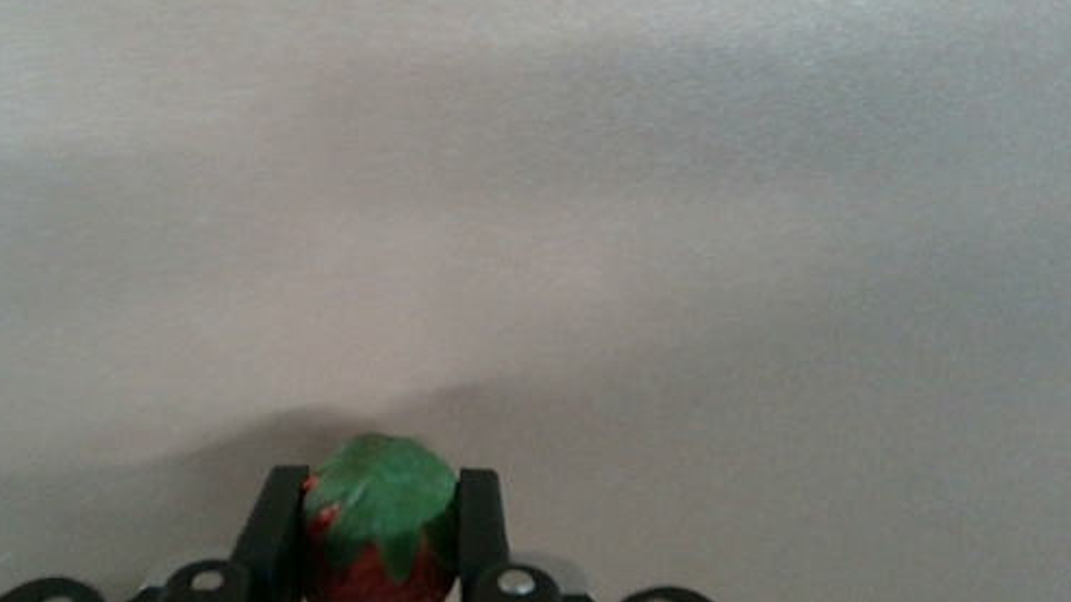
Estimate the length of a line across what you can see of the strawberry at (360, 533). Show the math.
Physical size: about 2.6 cm
Edges: (305, 533), (457, 533)
Size in the image = 457 - 305 = 152 px
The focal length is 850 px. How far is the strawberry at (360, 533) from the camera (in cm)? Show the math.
Distance from the camera = focal length * physical size / size in the image = 850 * 2.6 / 152 = 14.5 cm
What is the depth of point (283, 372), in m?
0.174
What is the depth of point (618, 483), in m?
0.186
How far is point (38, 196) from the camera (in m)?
0.164
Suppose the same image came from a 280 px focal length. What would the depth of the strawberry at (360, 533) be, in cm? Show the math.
Distance from the camera = focal length * physical size / size in the image = 280 * 2.6 / 152 = 4.8 cm
